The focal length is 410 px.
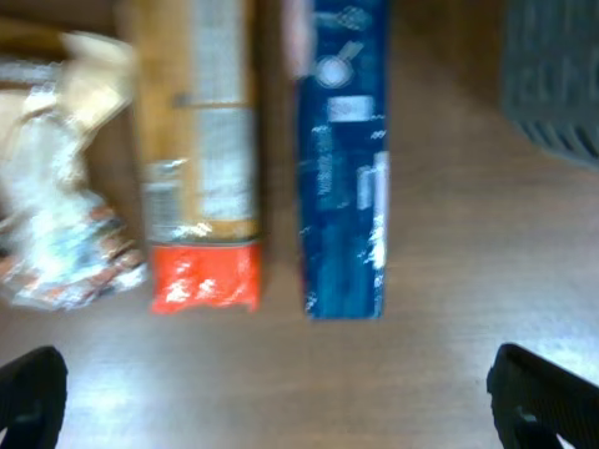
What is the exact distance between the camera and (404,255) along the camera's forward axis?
0.336 metres

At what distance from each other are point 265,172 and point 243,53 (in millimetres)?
90

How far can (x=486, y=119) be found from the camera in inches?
12.17

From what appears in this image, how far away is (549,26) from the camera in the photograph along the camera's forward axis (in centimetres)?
21.8

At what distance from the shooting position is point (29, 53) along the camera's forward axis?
0.937 ft

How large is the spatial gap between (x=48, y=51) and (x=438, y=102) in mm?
290

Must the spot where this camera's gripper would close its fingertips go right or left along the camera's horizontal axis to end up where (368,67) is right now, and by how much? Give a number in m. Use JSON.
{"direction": "right", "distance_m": 0.042}

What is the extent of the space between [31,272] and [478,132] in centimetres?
36.3

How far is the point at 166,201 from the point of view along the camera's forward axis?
304mm

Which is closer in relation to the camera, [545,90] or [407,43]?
[545,90]

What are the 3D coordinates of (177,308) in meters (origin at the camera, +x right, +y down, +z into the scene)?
(-0.105, 0.073, 0.348)

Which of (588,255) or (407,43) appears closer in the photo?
(407,43)

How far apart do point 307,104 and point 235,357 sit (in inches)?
9.23

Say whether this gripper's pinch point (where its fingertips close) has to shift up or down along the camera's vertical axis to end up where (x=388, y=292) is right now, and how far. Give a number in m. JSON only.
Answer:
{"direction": "down", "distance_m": 0.024}

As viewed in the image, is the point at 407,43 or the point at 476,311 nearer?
the point at 407,43

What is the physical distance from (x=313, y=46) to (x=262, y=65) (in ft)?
0.270

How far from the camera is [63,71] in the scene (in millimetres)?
286

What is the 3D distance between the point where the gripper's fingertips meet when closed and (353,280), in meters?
0.173

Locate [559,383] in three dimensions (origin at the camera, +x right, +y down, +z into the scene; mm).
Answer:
(49, 30, 77)

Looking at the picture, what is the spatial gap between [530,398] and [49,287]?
339 millimetres

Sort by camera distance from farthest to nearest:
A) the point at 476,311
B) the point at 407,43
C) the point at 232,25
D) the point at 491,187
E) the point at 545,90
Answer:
the point at 476,311, the point at 491,187, the point at 407,43, the point at 232,25, the point at 545,90

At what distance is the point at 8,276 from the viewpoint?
0.318 metres

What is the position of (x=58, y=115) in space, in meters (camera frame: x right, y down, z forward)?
(-0.177, -0.080, 0.292)

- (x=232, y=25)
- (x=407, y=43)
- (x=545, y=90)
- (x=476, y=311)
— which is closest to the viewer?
(x=545, y=90)

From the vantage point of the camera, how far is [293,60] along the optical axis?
0.244 m

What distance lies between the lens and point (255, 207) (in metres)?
0.312

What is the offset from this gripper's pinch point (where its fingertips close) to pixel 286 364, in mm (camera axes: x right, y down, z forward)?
(-10, 92, 268)
